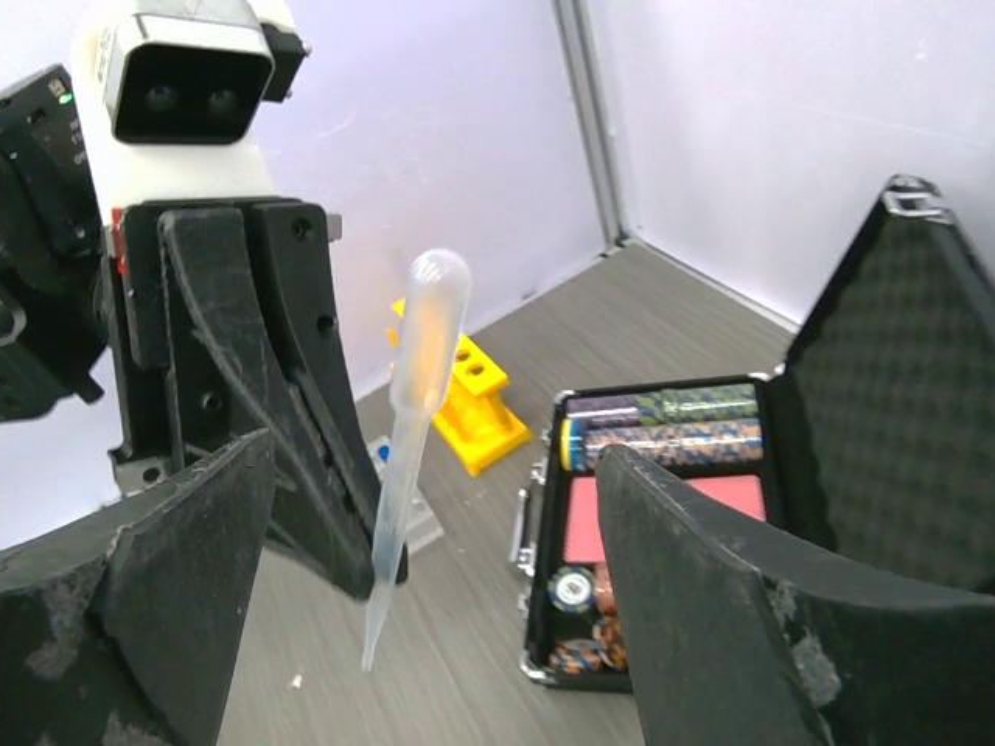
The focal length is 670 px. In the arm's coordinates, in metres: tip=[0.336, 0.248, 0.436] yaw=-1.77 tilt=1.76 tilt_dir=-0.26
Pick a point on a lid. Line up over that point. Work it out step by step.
Lid: pixel (944, 477)
Where the gripper would land: below the image
Offset right in the image ≈ 0.222 m
Offset up in the image ≈ 0.157 m
Image right, in the arm's axes = (cos(yaw), sin(yaw)) = (cos(-1.77), sin(-1.77)) = (-0.198, -0.980)
Image up, in the arm's axes = (-sin(yaw), cos(yaw)) = (0.980, -0.198)
Move = offset right · image right + offset up · image up = 0.222 · (-0.198, -0.980) + 0.157 · (0.980, -0.198) = (0.110, -0.249) m
Goal = tip + move = (0.336, 0.248) + (0.110, -0.249) = (0.446, -0.001) m
Length of the move = √(0.110² + (-0.249)²) = 0.272 m
Lined up before the move (within 0.02 m)? 0.272 ≥ 0.02, so no
